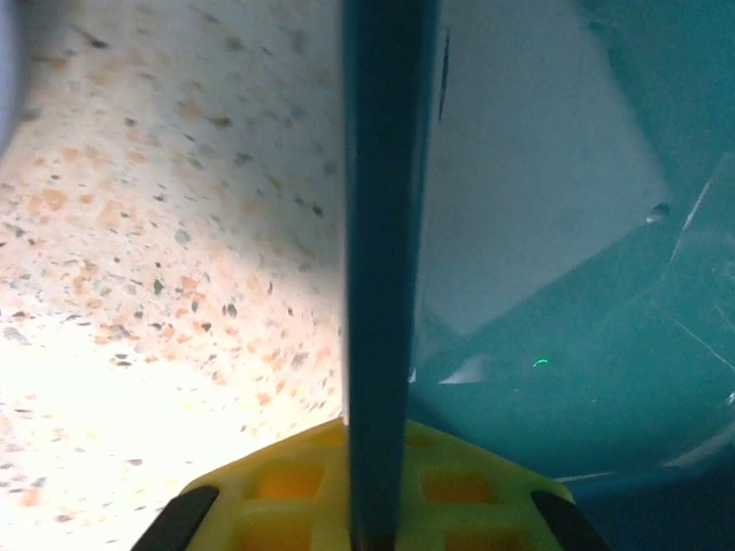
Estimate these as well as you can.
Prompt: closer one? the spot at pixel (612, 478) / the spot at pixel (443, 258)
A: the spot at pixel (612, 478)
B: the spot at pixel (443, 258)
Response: B

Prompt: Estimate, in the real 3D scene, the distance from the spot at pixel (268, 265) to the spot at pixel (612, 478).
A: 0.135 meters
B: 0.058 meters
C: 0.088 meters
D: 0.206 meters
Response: A

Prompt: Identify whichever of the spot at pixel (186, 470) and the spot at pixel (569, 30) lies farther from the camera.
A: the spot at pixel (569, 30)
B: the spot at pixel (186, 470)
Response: B

